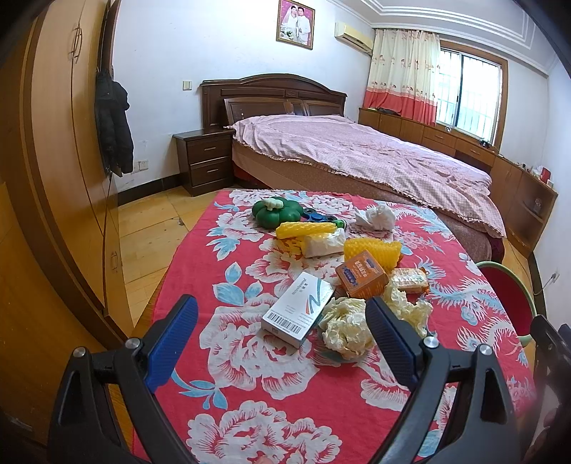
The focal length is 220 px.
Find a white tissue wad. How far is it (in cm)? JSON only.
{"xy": [377, 216], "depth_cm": 38.3}
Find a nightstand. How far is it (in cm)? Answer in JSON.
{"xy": [207, 161], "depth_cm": 164.1}
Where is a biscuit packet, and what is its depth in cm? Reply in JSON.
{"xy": [409, 280], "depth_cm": 26.3}
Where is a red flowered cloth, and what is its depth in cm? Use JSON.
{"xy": [271, 389], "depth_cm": 17.1}
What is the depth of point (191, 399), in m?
0.152
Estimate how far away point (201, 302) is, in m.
0.253
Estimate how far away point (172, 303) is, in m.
0.245
